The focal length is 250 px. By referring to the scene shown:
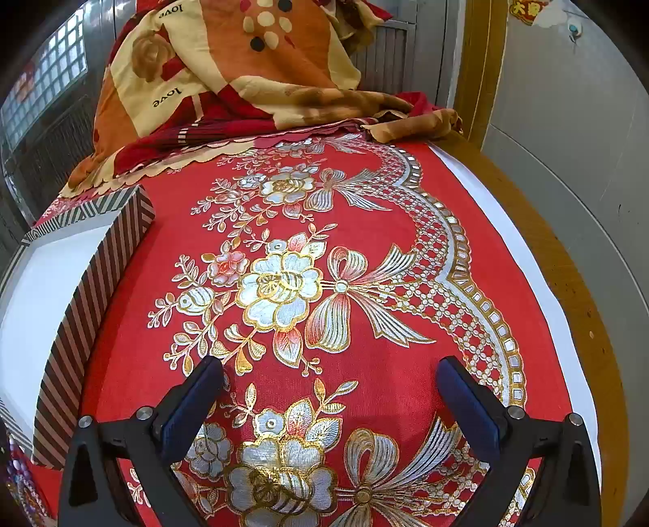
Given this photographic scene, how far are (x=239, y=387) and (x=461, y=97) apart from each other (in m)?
0.71

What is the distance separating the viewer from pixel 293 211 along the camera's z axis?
0.597ft

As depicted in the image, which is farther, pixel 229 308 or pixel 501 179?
pixel 501 179

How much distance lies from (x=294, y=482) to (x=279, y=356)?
61 millimetres

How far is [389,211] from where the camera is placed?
7.18 inches

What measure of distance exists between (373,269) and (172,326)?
0.411 ft

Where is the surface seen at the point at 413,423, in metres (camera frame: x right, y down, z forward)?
(0.039, 0.062, 0.097)

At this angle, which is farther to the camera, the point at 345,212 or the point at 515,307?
the point at 345,212

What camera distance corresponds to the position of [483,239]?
166 millimetres

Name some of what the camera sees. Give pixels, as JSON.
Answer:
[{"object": "table", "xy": [540, 227]}]

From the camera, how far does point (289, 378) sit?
111 mm

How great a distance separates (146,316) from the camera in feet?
0.43

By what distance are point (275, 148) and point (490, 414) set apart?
30.4cm

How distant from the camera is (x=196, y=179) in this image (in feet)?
0.74

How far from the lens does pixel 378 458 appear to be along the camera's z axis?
0.09m

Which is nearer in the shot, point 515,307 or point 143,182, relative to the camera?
point 515,307

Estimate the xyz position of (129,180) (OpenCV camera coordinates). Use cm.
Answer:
(-27.6, -14.9, 24.3)

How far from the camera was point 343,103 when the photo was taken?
27.3 cm
